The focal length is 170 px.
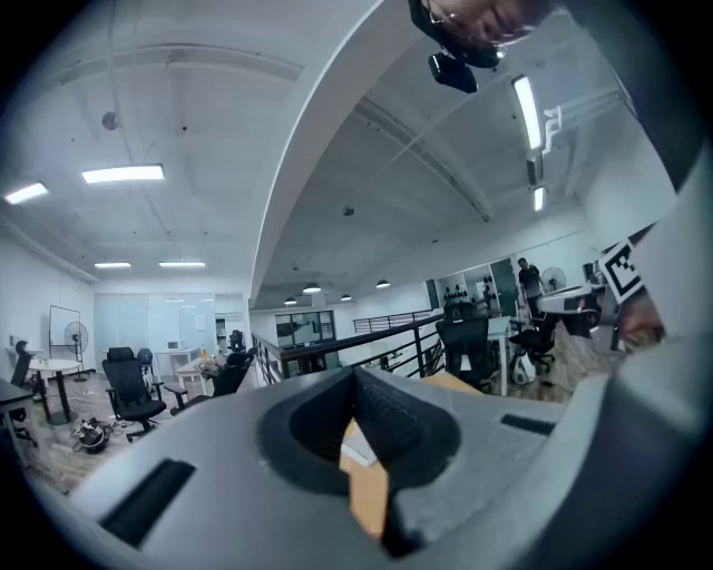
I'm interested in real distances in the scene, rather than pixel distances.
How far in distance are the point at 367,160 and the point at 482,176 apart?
8.254 feet

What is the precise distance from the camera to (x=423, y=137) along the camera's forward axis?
1851 mm

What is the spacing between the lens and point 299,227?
12.928 ft

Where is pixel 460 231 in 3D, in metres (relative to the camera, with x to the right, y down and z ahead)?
(3.641, -1.908, 5.212)

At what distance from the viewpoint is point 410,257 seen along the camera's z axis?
6.36m

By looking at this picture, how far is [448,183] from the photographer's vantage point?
274.2 cm

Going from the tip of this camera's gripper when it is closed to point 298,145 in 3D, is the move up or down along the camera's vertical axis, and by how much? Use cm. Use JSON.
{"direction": "up", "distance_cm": 85.9}

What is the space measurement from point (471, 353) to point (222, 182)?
4.27 metres

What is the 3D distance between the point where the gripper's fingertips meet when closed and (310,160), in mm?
1213

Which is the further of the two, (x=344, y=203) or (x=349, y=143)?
(x=344, y=203)

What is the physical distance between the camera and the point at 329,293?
737.3cm

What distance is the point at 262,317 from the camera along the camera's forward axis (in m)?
5.99

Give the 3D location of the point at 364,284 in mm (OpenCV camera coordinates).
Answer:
(344, -32, 7201)

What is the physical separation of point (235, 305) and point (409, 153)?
609.4 centimetres

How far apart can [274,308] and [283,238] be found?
3368 millimetres

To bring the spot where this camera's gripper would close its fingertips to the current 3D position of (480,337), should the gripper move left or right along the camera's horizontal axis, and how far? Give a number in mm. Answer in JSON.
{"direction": "right", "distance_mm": 1130}

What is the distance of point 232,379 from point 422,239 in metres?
6.25

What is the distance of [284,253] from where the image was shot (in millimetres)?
4974

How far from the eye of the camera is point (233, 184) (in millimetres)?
2299

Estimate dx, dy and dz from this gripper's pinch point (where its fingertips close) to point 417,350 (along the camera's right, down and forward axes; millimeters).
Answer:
(734, 748, 1818)

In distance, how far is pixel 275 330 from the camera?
242.15 inches

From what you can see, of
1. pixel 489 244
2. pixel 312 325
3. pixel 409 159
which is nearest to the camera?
pixel 409 159

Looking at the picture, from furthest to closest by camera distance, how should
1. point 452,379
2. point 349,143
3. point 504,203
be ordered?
point 504,203, point 349,143, point 452,379

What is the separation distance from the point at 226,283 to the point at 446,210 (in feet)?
22.36

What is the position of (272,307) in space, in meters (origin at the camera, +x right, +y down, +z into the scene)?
(-3.365, 0.905, 6.264)

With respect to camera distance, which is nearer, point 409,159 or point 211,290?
point 409,159

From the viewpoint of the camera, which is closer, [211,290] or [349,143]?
[349,143]
